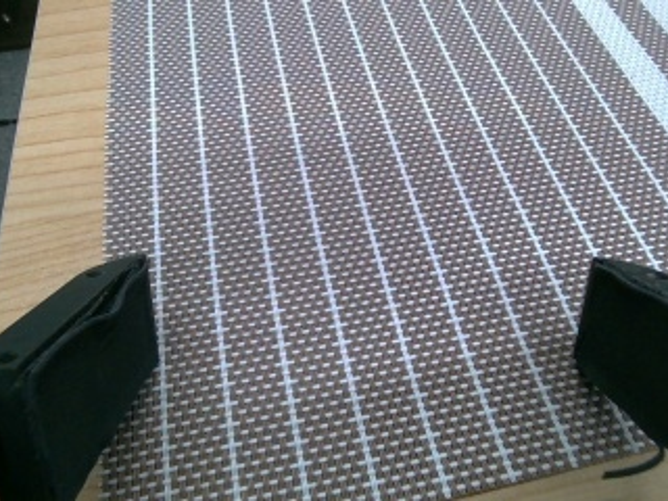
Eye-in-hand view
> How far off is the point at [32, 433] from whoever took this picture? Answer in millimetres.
55 millimetres.
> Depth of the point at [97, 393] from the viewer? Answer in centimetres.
6.7 centimetres.
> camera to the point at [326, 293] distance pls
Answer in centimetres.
10.3 centimetres.
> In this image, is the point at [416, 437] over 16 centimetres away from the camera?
No.
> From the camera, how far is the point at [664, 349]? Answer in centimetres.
7.0 centimetres.
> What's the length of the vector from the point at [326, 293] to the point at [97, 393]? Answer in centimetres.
5.1 centimetres.
